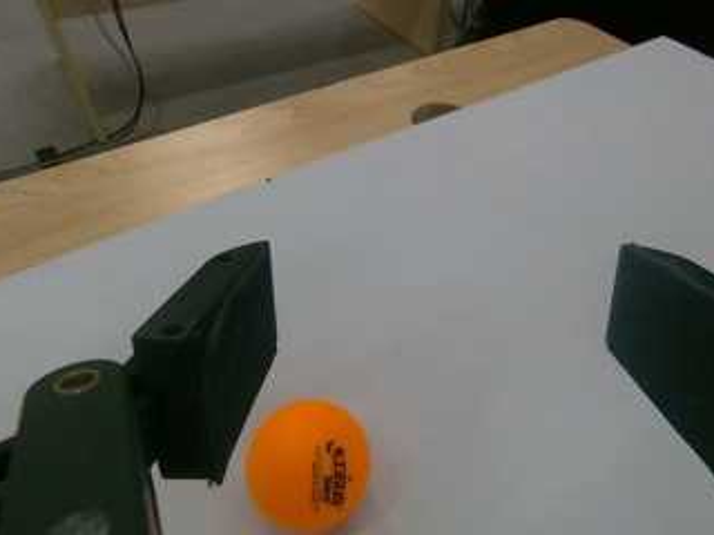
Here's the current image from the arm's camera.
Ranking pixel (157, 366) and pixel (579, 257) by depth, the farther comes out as pixel (579, 257).
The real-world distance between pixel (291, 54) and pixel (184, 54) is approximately 36.8 centimeters.
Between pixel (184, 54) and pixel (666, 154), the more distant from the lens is pixel (184, 54).
